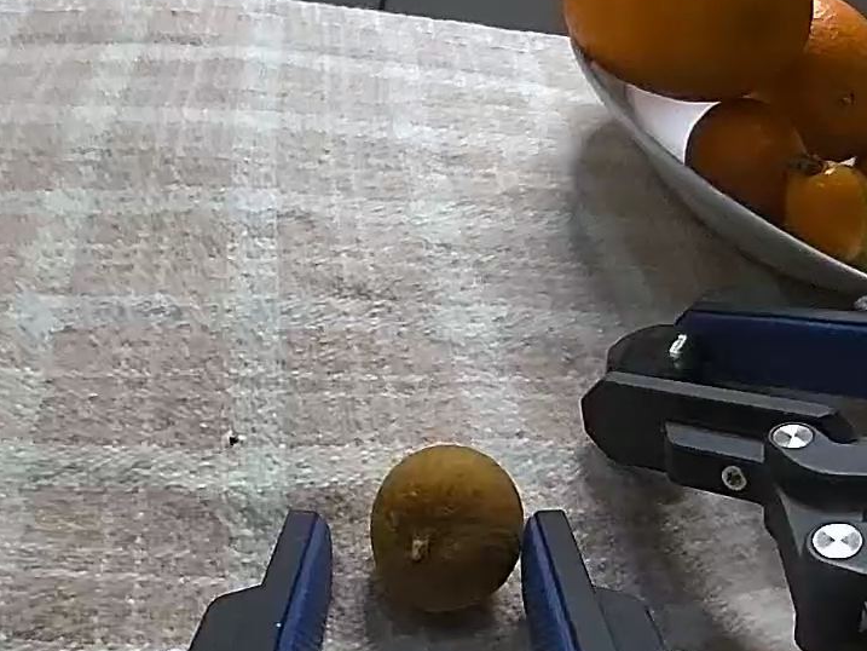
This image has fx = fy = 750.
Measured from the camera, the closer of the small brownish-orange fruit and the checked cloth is the small brownish-orange fruit.
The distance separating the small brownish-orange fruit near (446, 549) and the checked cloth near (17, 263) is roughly 11.8 centimetres.
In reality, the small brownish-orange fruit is 2.4 centimetres wide.
